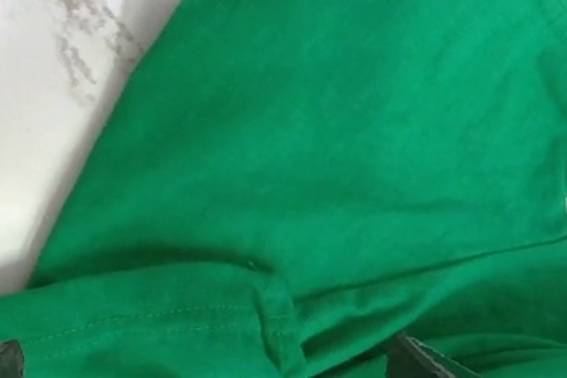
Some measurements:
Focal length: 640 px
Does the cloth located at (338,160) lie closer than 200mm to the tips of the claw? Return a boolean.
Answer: True
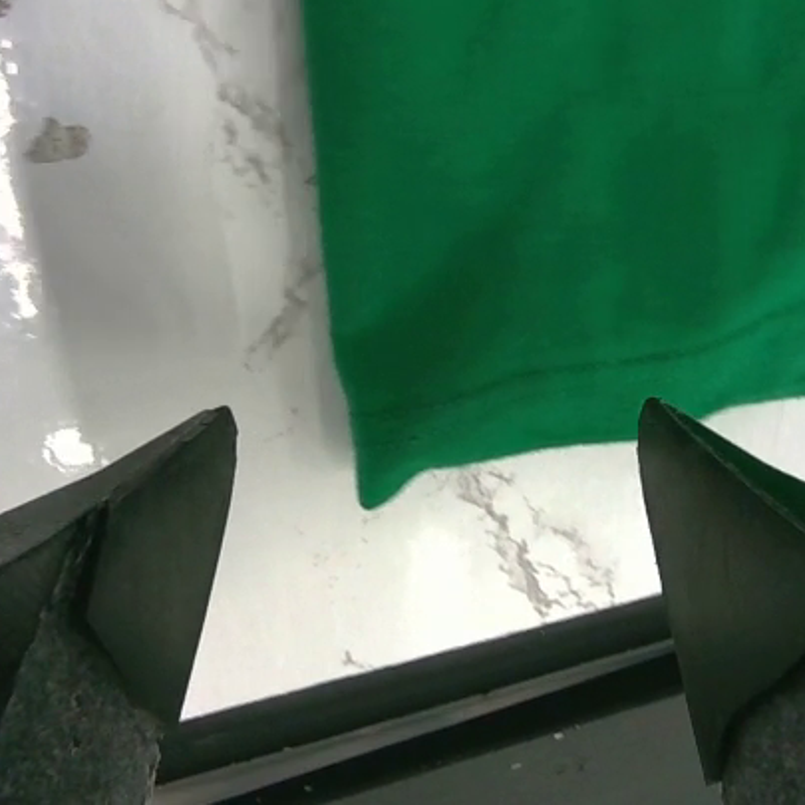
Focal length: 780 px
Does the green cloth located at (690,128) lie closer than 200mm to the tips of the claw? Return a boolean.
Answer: True
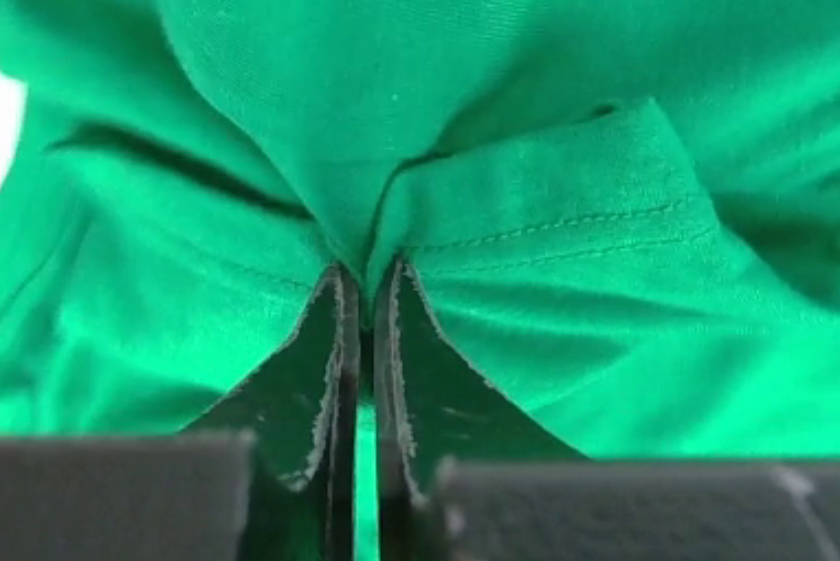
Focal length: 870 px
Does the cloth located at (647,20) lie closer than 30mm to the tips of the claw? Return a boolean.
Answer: False
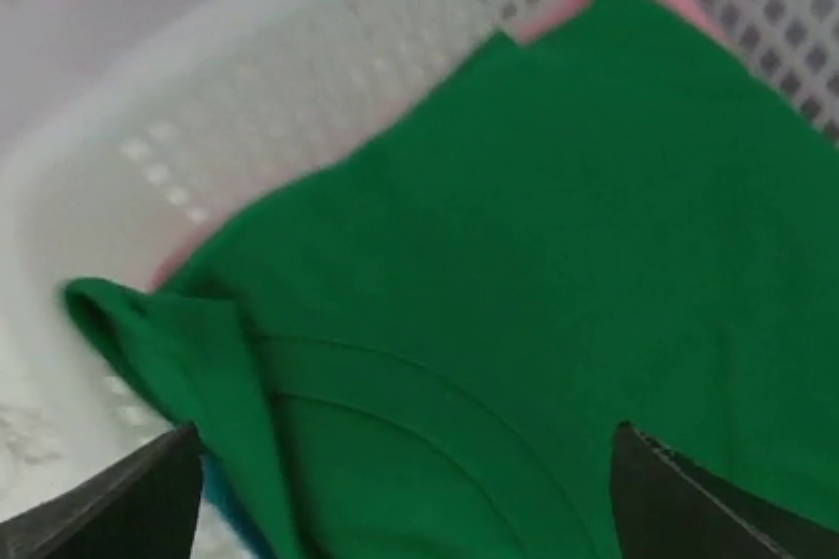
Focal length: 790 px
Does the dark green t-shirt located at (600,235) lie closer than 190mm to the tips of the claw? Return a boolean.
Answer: True
